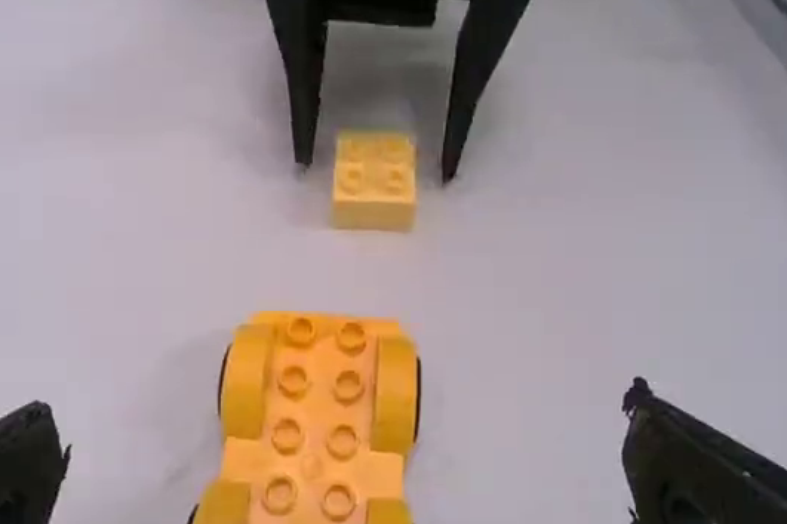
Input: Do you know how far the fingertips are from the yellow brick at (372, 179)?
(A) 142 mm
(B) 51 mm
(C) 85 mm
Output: A
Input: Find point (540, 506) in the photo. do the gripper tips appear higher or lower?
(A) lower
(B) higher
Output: B
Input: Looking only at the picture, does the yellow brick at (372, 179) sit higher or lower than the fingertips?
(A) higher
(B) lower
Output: A
